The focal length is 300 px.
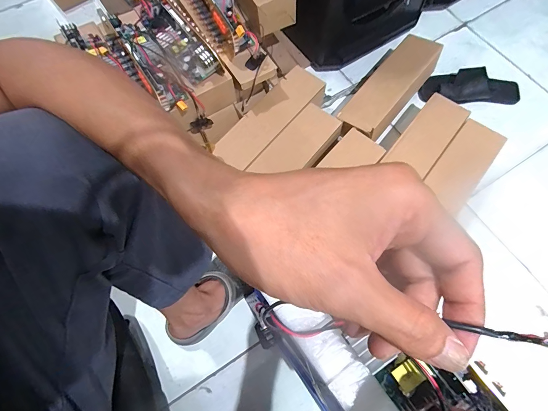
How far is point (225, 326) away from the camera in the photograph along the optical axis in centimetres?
59.7

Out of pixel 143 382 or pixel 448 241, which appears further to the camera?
pixel 143 382

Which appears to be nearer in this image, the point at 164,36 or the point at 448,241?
the point at 448,241

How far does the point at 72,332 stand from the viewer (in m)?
0.248

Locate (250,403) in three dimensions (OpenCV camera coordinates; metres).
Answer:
(-0.043, 0.361, 0.551)

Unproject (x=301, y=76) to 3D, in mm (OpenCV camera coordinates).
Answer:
(66, -312, 735)

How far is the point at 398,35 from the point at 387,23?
0.070m

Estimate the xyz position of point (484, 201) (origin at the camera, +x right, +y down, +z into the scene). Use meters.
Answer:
(0.472, -0.010, 0.680)

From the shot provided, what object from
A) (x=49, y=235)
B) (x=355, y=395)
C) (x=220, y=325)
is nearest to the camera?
(x=49, y=235)

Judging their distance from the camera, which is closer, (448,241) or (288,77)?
(448,241)

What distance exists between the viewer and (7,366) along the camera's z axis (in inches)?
9.37

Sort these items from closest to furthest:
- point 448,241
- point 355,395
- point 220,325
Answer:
1. point 448,241
2. point 355,395
3. point 220,325

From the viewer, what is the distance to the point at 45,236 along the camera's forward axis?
0.636ft

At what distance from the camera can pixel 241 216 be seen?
0.121m

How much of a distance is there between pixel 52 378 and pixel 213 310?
11.13 inches

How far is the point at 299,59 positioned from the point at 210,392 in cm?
85.8

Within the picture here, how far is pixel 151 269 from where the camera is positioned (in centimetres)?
31.9

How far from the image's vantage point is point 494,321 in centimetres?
58.8

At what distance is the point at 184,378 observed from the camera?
0.567 m

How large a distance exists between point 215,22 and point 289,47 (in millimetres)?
280

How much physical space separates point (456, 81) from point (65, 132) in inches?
32.79

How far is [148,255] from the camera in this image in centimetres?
30.3

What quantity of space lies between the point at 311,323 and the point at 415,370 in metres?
0.096
